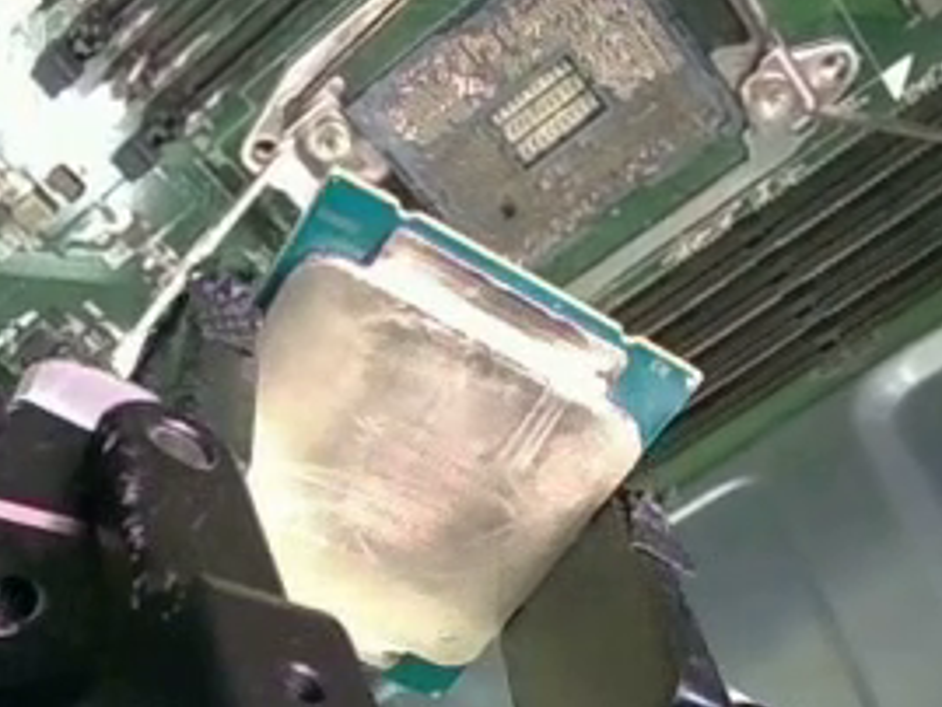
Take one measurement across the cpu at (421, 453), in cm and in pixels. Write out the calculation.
Physical size ≈ 4.0 cm
Edges: (252, 354), (572, 542)
Apparent size = √((572 − 252)² + (542 − 354)²) = 371 px
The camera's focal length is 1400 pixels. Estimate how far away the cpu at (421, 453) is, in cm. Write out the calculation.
Depth = focal length × physical size ÷ apparent size = 1400 × 4.0 ÷ 371 = 15.1 cm
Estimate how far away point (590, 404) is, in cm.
14.2
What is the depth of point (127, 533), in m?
0.101
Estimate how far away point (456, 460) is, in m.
0.145
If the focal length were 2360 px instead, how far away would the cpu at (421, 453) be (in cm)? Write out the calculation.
Depth = focal length × physical size ÷ apparent size = 2360 × 4.0 ÷ 371 = 25.4 cm
